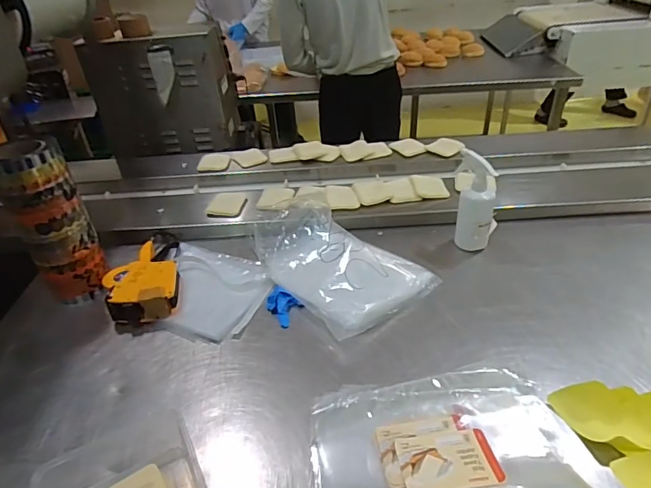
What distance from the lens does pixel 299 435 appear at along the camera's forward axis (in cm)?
67.8

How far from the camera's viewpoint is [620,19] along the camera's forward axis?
2248 millimetres

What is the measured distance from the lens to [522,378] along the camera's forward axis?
0.723 m

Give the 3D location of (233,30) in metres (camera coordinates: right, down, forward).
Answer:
(-0.518, -1.205, 2.585)

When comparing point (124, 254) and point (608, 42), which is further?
point (608, 42)

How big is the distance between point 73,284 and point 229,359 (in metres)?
0.381

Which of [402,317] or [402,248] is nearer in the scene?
[402,317]

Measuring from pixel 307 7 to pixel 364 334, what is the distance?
1.180 meters

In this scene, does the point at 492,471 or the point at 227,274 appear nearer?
the point at 492,471

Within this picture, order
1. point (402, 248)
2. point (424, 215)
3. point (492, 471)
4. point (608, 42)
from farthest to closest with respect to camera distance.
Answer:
point (608, 42)
point (424, 215)
point (402, 248)
point (492, 471)

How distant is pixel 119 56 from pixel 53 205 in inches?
26.30

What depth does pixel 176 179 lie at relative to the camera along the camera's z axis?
52.04 inches

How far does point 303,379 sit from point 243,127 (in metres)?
1.053

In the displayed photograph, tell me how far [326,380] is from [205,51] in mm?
1031

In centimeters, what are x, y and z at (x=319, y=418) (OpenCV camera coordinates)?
(-0.9, 25.9, 67.7)

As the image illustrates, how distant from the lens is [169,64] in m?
1.314

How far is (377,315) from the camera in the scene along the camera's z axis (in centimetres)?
84.5

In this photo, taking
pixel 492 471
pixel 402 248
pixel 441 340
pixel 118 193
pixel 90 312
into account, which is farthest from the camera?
pixel 118 193

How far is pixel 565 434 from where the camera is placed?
25.90 inches

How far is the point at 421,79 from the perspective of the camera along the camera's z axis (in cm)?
224.9

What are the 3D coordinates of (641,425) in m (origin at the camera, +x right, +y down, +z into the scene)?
(0.455, 0.261, 0.658)

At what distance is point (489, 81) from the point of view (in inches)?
91.34

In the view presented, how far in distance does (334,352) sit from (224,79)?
100.9 centimetres
